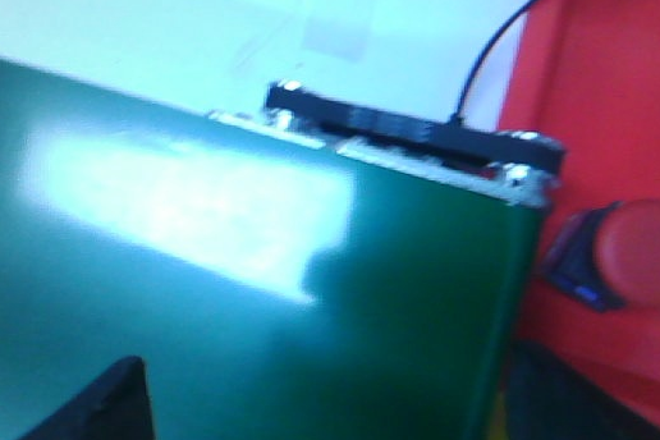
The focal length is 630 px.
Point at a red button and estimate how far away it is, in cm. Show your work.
Location: (651, 248)
Edges: (652, 200), (652, 306)
Size in the image = 306 - 200 = 106 px
Actual size ≈ 3.6 cm
Distance = focal length · actual size / size in the image = 630 · 3.6 / 106 = 21.4 cm
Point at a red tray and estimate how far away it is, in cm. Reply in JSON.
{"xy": [626, 69], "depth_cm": 29.8}
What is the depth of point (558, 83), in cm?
29.9
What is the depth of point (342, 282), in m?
0.227
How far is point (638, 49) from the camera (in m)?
0.298
